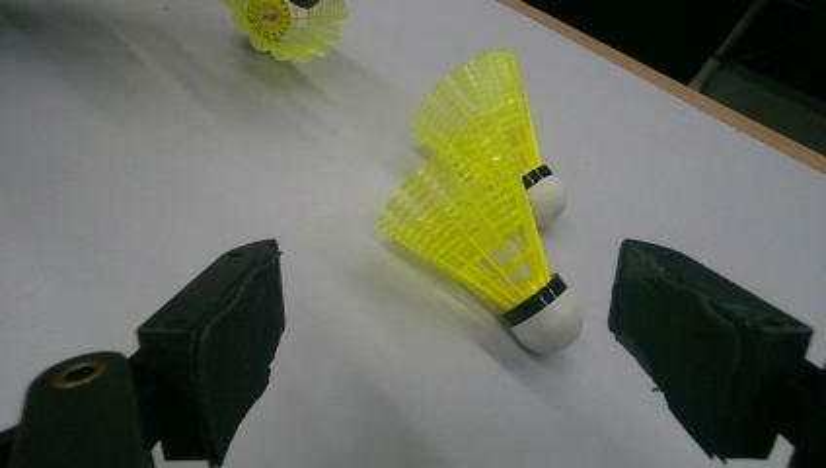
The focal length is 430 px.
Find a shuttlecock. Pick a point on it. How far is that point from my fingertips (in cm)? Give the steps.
Where the fingertips would meet: at (445, 258), depth ≈ 11.2 cm
Shuttlecock: at (291, 32), depth ≈ 24.2 cm
Ahead = object depth - fingertip depth = 24.2 - 11.2 = 13.0 cm
Right of the fingertips ≈ -7.8 cm
Down from the fingertips ≈ -12.2 cm
Straight-line distance = sqrt(ahead^2 + right^2 + down^2) = sqrt(13.0^2 + (-7.8)^2 + (-12.2)^2) = 19.5 cm
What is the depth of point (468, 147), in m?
0.145
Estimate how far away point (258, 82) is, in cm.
24.9
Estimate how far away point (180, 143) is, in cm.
20.3
